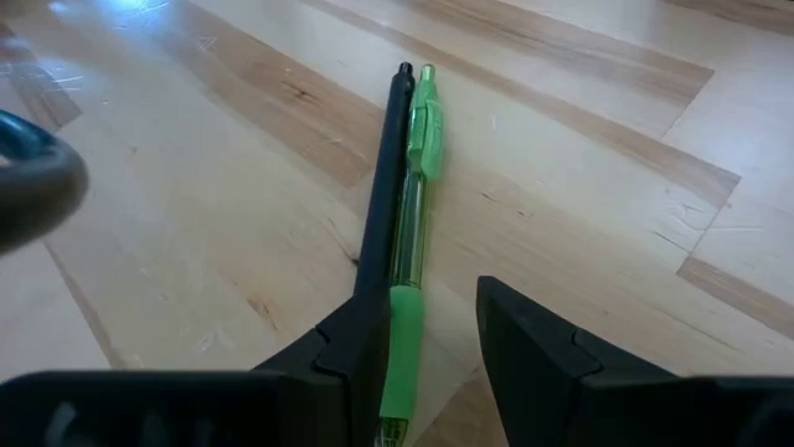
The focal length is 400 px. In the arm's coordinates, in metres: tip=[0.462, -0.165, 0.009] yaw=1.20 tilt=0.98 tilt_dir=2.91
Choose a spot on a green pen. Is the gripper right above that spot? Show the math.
Green pen: at (416, 224)
Where the gripper would land: (440, 310)
Offset right in the image ≈ -0.005 m
Offset up in the image ≈ 0.026 m
Image right, in the arm's axes = (cos(yaw), sin(yaw)) = (cos(1.20), sin(1.20)) = (0.362, 0.932)
Image up, in the arm's axes = (-sin(yaw), cos(yaw)) = (-0.932, 0.362)
Move = offset right · image right + offset up · image up = -0.005 · (0.362, 0.932) + 0.026 · (-0.932, 0.362) = (-0.026, 0.005) m
Target = tip + move = (0.462, -0.165) + (-0.026, 0.005) = (0.436, -0.160) m
Length of the move = √((-0.026)² + 0.005²) = 0.026 m
Lined up (within 0.02 m)? 0.026 ≥ 0.02, so no
